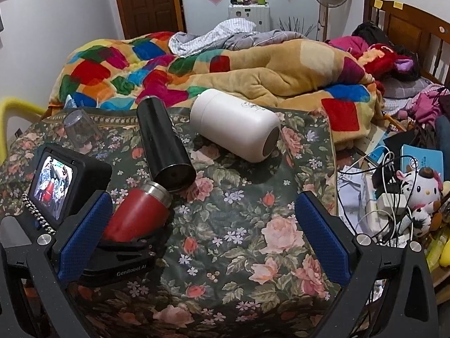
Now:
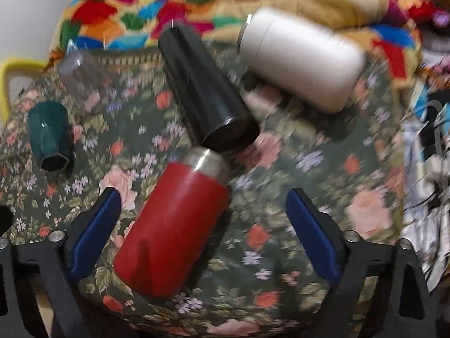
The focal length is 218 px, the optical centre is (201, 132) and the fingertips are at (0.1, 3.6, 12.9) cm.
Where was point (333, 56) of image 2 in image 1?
[250, 123]
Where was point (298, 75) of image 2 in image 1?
[226, 137]
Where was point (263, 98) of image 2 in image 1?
[206, 154]
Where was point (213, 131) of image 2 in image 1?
[161, 171]
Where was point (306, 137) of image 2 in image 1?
[233, 181]
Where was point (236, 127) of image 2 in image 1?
[179, 172]
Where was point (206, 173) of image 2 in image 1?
[154, 196]
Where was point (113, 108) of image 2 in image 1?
[100, 156]
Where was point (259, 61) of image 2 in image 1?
[201, 127]
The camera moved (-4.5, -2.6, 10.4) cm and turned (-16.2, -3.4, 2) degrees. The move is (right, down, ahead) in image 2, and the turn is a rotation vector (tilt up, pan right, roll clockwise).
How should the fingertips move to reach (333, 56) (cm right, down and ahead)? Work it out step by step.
In image 1: (250, 123)
Lens distortion: too large to triangulate
Depth by eye ≈ 16.9 cm
Right of the camera ≈ 12.5 cm
Down from the camera ≈ -7.1 cm
From the fingertips = (right, down, depth) - fingertips = (12.5, -7.1, 16.9) - (0.1, 3.6, 12.9) = (12.4, -10.7, 4.0) cm
Between the fingers? no
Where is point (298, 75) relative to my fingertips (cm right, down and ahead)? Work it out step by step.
In image 1: (226, 137)
Lens distortion: too large to triangulate
Depth by eye ≈ 20.0 cm
Right of the camera ≈ 9.8 cm
Down from the camera ≈ -5.8 cm
From the fingertips = (right, down, depth) - fingertips = (9.8, -5.8, 20.0) - (0.1, 3.6, 12.9) = (9.7, -9.4, 7.1) cm
Between the fingers? no
